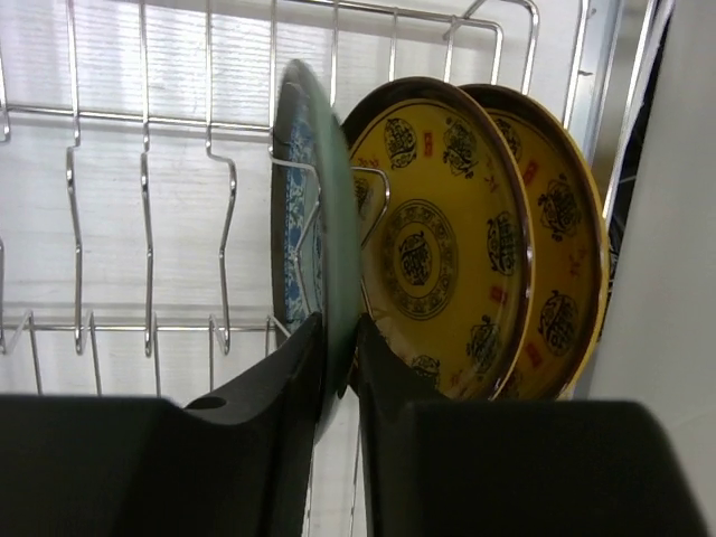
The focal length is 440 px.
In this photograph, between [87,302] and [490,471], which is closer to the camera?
[490,471]

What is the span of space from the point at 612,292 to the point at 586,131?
14.8cm

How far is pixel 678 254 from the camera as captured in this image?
12.33 inches

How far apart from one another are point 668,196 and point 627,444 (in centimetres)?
36.6

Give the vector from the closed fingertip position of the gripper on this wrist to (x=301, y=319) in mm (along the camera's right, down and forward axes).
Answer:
(-23, 6, 76)

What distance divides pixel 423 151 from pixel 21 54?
0.204 metres

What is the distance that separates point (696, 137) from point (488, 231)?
0.250 m

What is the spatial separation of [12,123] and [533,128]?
0.250m

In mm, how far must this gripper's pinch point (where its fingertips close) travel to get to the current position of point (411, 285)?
61

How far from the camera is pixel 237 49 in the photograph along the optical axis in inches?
9.06

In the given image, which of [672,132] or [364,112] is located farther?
[672,132]

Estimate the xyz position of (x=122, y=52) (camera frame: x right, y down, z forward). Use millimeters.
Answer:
(-120, -114, 221)

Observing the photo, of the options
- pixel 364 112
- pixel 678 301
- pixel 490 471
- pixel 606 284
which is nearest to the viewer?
pixel 490 471

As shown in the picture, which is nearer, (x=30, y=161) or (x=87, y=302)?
(x=30, y=161)

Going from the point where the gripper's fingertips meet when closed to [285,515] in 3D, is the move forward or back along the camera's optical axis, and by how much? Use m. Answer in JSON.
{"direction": "back", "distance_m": 0.072}

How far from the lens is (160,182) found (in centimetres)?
24.2

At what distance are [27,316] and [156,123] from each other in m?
0.132

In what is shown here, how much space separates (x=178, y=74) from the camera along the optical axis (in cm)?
22.8

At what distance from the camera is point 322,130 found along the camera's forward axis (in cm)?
13.3

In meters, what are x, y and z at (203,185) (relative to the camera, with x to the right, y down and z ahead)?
(-0.088, -0.051, 0.246)

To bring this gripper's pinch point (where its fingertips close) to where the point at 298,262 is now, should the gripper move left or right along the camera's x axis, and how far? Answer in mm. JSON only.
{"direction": "left", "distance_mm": 24}

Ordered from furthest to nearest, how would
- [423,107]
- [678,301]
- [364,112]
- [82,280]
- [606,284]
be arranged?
[678,301] → [82,280] → [364,112] → [423,107] → [606,284]

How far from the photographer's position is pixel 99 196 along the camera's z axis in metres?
0.238

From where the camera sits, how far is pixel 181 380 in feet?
0.905

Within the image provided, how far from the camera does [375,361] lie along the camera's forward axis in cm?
10.0

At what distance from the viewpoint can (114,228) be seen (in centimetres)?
24.4

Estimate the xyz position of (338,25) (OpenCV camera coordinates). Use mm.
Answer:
(-11, -135, 235)
